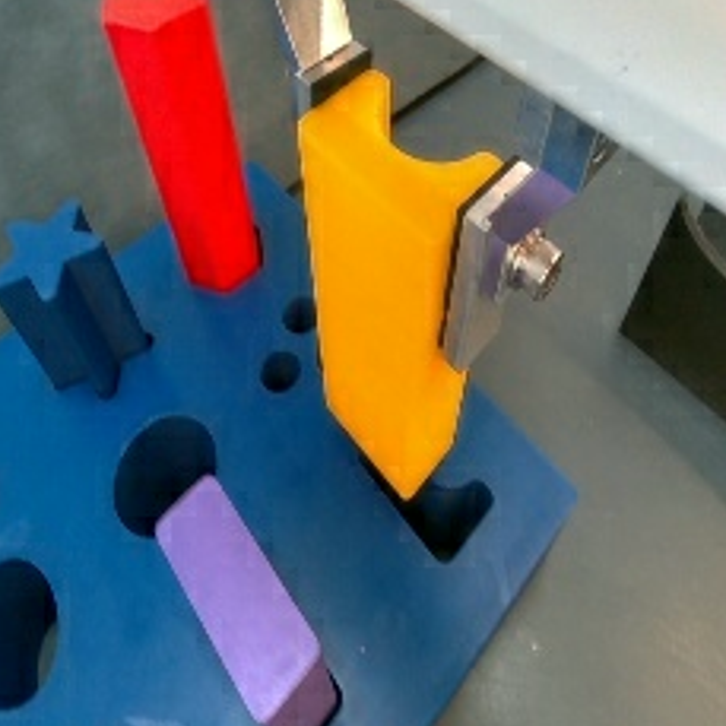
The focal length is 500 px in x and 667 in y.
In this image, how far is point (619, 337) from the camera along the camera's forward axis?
0.295 metres

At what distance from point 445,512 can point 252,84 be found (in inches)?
9.96

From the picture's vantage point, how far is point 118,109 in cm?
30.1

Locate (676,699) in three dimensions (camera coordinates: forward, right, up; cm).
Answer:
(20.6, 13.3, -10.7)

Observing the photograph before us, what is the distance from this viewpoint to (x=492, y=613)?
0.178 meters

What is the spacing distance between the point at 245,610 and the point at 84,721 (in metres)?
0.083

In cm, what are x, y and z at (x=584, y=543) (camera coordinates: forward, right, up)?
(23.8, 10.8, -6.6)

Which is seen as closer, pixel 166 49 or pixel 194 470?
pixel 166 49

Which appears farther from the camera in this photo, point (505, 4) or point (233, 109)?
point (233, 109)

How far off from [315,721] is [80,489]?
0.122m

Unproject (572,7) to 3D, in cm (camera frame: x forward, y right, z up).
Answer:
(6.6, 2.8, 3.6)

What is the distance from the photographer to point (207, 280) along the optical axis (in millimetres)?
248

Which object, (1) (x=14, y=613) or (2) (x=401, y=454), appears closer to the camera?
(2) (x=401, y=454)

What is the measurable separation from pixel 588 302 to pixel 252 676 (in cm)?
26.4

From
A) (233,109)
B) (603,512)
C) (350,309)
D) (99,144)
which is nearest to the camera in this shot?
(350,309)

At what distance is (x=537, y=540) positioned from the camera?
189mm

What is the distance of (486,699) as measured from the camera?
0.209 meters

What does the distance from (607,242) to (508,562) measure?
0.216 m

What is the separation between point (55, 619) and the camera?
22.9cm

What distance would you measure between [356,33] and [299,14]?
0.276 metres

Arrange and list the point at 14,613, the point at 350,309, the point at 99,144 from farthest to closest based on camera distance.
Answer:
the point at 99,144 → the point at 14,613 → the point at 350,309

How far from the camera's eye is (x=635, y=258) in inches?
12.74

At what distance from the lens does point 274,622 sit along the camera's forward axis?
0.129 metres
